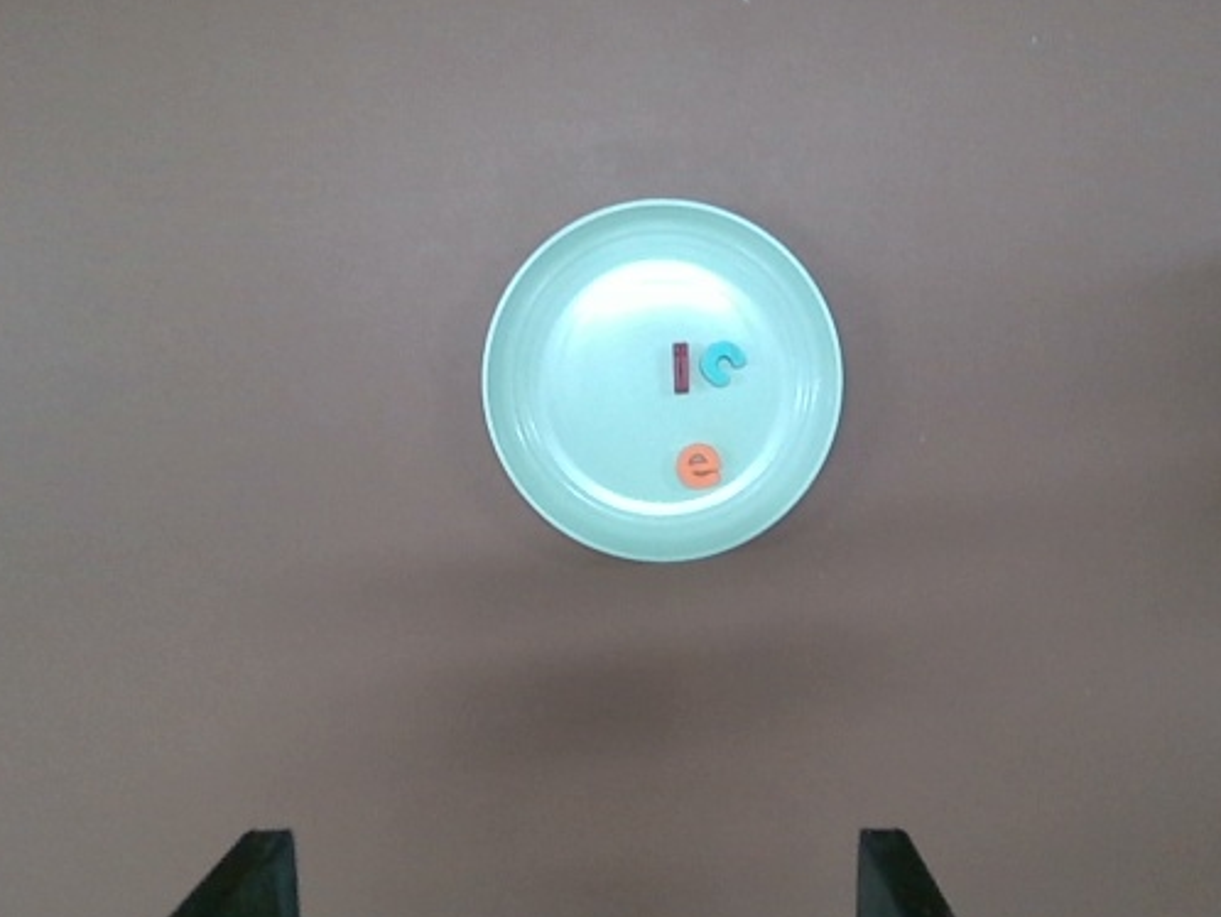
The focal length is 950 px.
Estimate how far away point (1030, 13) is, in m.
0.513
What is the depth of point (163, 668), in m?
0.571
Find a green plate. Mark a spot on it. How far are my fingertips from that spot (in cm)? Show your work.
Where the fingertips would meet: at (580, 850), depth ≈ 16.4 cm
Green plate: at (562, 469), depth ≈ 53.9 cm
Forward = object depth - fingertip depth = 53.9 - 16.4 = 37.5 cm
Right of the fingertips ≈ -3.4 cm
Down from the fingertips ≈ -7.5 cm
Total distance = √(forward² + right² + down²) = √(37.5² + (-3.4)² + (-7.5)²) = 38.4 cm
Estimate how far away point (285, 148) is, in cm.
52.6
